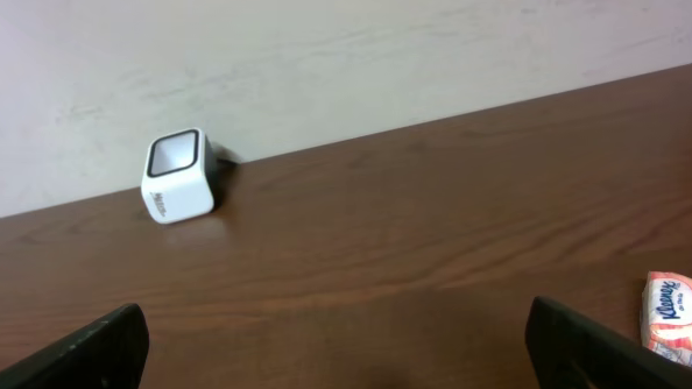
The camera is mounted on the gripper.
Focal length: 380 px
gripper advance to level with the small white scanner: 367 millimeters
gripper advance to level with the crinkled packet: 111 millimeters
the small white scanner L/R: left
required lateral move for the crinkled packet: right
